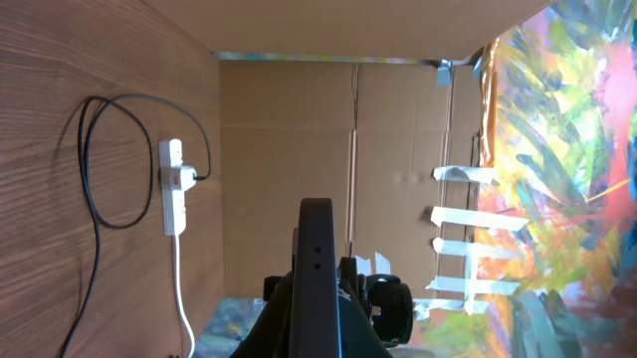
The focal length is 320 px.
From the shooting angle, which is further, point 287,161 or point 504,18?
point 287,161

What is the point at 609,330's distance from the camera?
1.153 meters

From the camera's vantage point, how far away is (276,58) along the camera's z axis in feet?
3.343

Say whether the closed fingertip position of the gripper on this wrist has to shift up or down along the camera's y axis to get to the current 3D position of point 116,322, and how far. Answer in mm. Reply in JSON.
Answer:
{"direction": "down", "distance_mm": 204}

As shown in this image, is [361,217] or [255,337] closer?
[255,337]

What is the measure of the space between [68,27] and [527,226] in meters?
1.282

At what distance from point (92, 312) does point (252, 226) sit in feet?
2.101

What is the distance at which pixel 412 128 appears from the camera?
1043 millimetres

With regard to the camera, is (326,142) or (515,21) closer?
(515,21)

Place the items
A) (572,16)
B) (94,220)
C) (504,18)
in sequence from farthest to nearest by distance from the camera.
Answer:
(572,16) → (504,18) → (94,220)

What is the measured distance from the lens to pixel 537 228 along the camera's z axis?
3.573 feet

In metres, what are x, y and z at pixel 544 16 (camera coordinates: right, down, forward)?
(0.700, -0.507, 0.993)

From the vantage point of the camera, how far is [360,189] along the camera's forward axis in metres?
1.075

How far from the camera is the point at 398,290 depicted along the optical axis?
1.011 feet

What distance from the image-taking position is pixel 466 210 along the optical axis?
1080mm

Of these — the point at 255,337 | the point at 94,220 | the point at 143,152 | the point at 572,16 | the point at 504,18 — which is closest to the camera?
the point at 255,337

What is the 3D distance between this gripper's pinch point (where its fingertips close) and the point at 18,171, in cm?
42.3

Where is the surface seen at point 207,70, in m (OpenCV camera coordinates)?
(-0.321, -0.314, 0.924)

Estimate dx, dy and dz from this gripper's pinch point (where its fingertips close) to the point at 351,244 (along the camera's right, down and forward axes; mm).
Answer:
(112, 186, 1009)

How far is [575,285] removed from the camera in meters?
1.125

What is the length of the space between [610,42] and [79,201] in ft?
4.735

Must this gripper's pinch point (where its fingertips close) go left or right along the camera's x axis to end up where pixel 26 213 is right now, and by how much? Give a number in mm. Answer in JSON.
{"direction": "left", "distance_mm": 333}

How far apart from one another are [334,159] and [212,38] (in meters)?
0.500

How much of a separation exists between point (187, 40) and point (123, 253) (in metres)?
0.527

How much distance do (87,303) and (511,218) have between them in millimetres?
1163

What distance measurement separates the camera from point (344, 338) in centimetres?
6.2

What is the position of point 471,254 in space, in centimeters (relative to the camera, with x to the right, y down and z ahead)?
(52.0, 25.5, 110.3)
